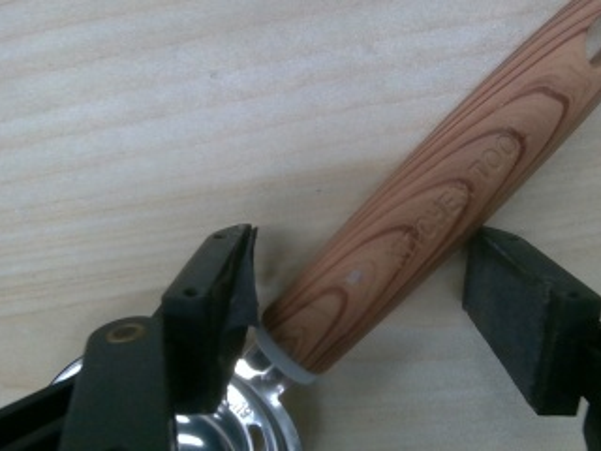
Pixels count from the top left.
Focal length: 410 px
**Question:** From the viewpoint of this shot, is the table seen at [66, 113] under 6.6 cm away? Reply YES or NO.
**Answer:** NO

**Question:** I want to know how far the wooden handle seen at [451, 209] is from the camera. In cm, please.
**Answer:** Around 9.7 cm.

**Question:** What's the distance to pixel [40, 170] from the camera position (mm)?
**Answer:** 121 mm, roughly.

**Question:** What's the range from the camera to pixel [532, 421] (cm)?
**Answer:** 12.0 cm.

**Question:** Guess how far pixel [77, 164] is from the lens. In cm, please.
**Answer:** Approximately 11.9 cm.

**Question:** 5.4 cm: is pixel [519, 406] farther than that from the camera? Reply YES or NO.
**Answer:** YES

